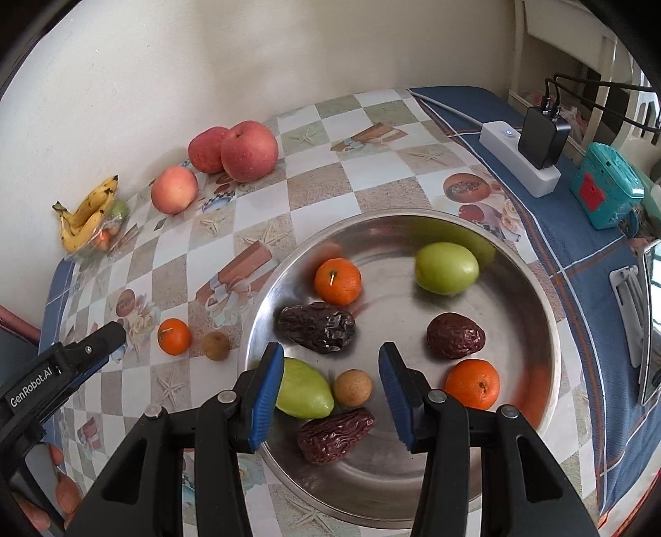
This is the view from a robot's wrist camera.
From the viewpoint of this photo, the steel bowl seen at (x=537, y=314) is 0.134m away.
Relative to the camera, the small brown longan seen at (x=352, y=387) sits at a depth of 0.152m.
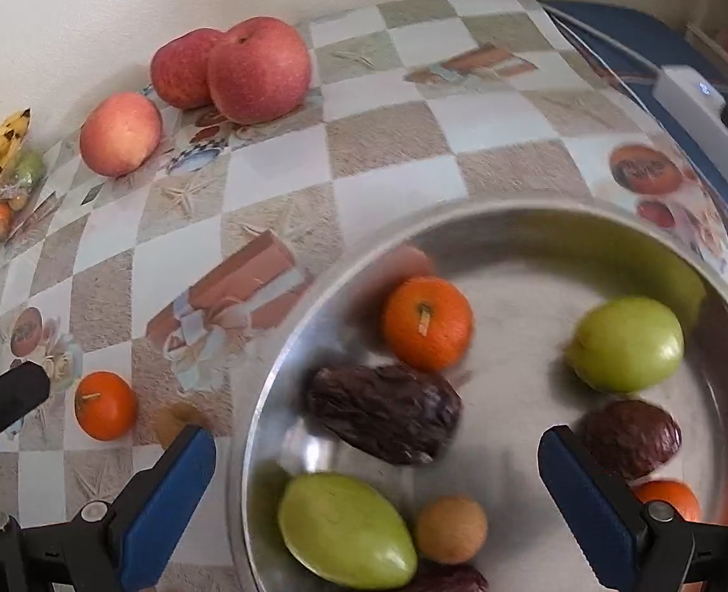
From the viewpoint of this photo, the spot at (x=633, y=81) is 0.218m away.
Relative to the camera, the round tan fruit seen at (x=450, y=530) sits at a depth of 0.110m.
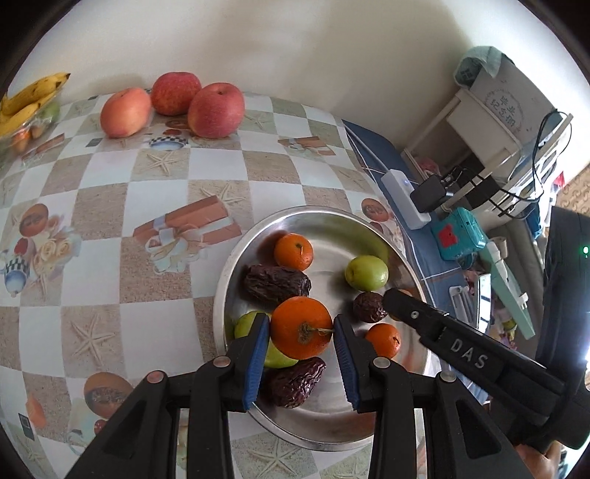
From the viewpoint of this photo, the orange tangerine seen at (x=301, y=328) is 0.107m away.
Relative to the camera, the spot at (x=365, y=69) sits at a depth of 0.322m.
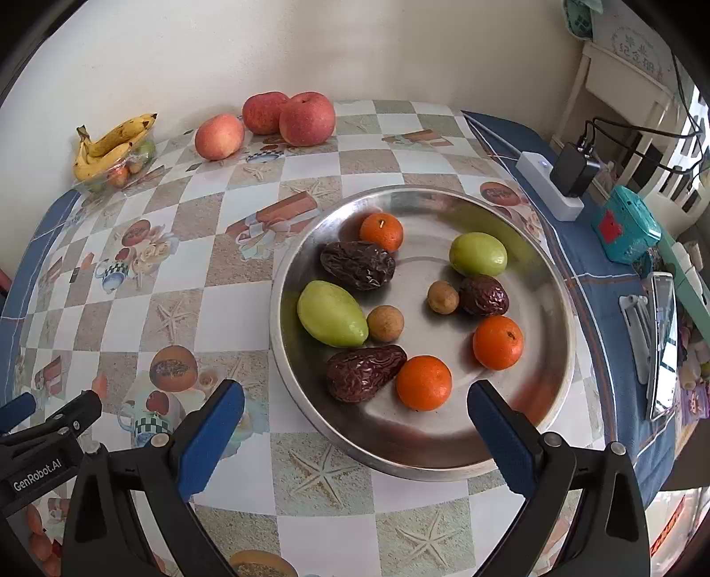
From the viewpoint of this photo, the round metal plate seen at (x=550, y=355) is 0.165m away.
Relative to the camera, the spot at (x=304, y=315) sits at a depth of 0.170m.
